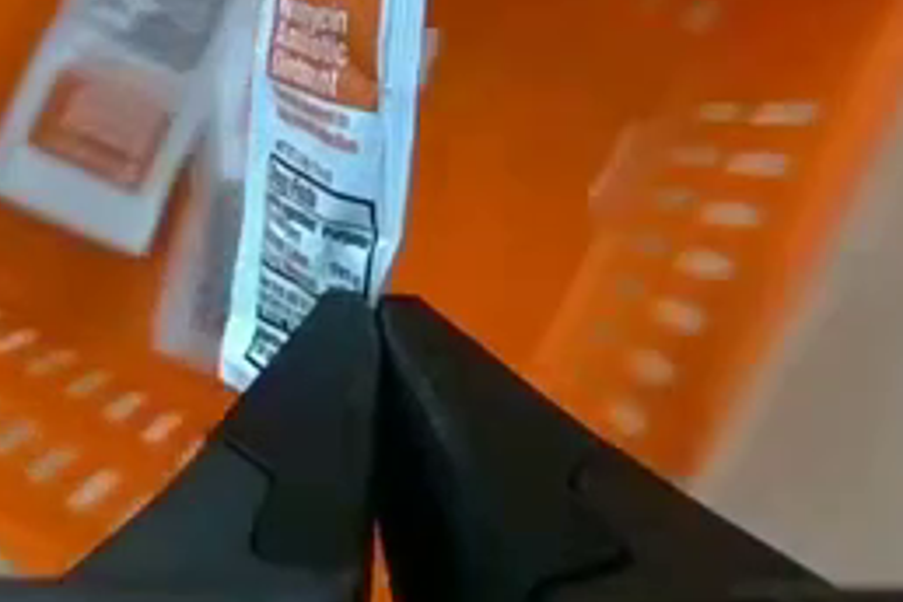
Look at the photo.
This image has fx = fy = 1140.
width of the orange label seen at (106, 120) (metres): 0.021
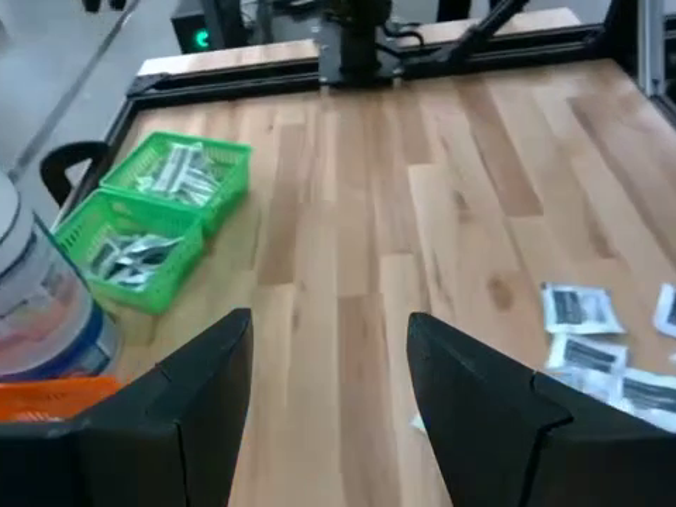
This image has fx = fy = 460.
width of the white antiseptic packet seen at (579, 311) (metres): 0.056
